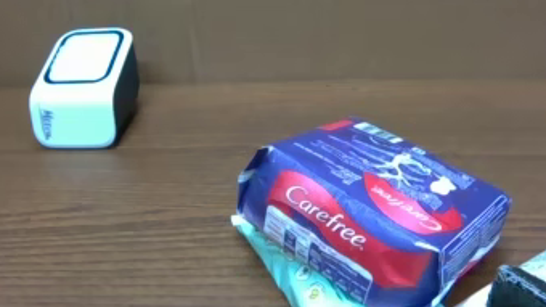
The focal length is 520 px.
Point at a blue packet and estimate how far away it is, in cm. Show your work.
Position in the image: (374, 216)
Opposite edges: (282, 139), (461, 272)
Apparent size = √((461 − 282)² + (272 − 139)²) = 223 px
Physical size ≈ 12.3 cm
Depth = focal length × physical size ÷ apparent size = 520 × 12.3 ÷ 223 = 28.7 cm
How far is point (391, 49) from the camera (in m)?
0.60
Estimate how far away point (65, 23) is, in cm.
66.6
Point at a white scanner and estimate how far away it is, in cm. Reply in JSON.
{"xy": [84, 90], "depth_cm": 51.3}
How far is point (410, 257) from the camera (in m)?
0.25
